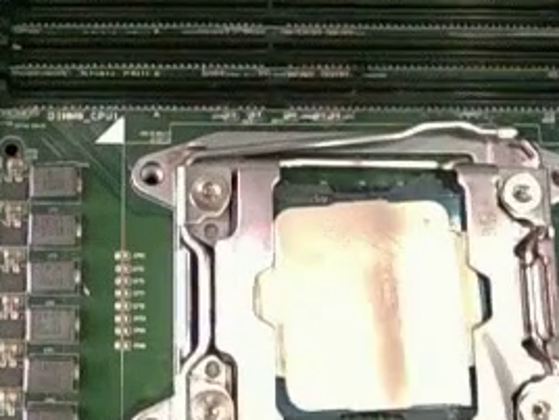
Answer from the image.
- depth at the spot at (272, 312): 0.18 m
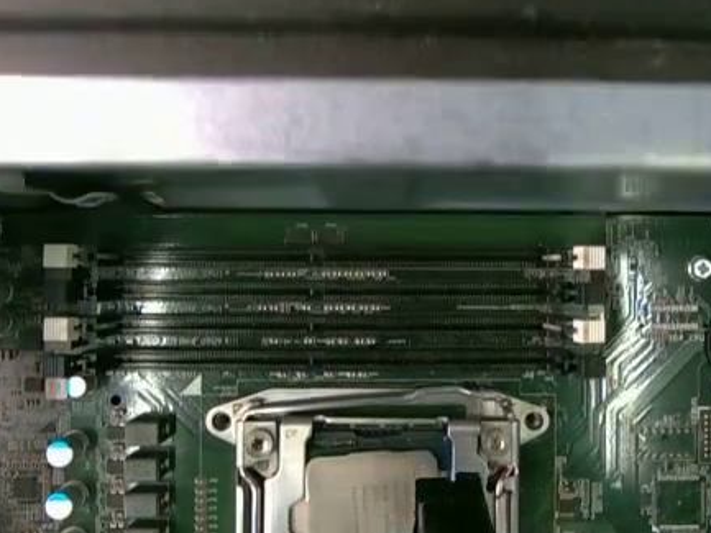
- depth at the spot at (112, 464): 0.20 m
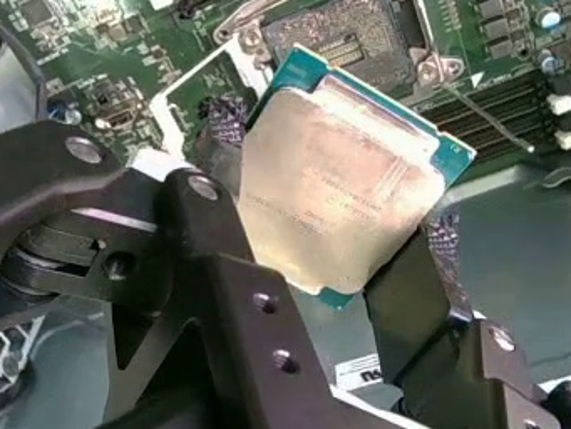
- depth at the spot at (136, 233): 0.10 m
